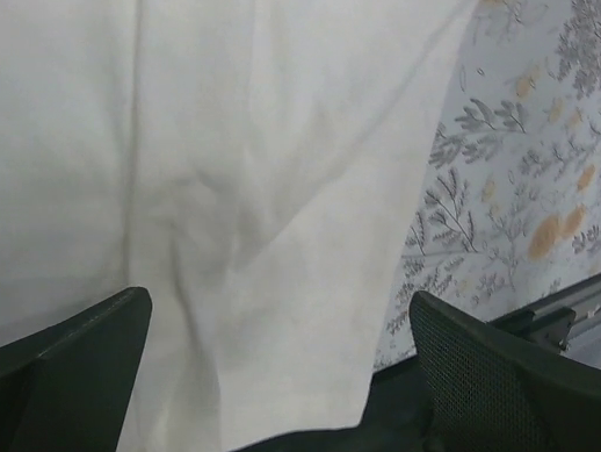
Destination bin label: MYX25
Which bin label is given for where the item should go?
MYX25
Depth-wise, how much farther is the point located at (x=383, y=438) than the surface at (x=370, y=336), in cm? Just the number.
5.8
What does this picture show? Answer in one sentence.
It shows a wrinkled white cloth lying on a pale, leaf-patterned surface, with two dark gripper fingers at the lower edges.
Looking at this photo, what's the depth of the surface at (x=537, y=12), in cm? Just the number.
24.9
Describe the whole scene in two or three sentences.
A plain, creased white cloth covers most of the left and centre of the view. To its right is a pale surface printed with grey leafy sprigs and orange-tan spots. Two dark gripper fingers reach in from the lower left and lower right corners.
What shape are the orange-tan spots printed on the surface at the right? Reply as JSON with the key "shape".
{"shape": "oval"}
How far back from the lens is the surface at (x=81, y=34), in cm? Just the number.
13.0
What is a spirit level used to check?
A spirit level is used to check whether a surface is perfectly horizontal or vertical.
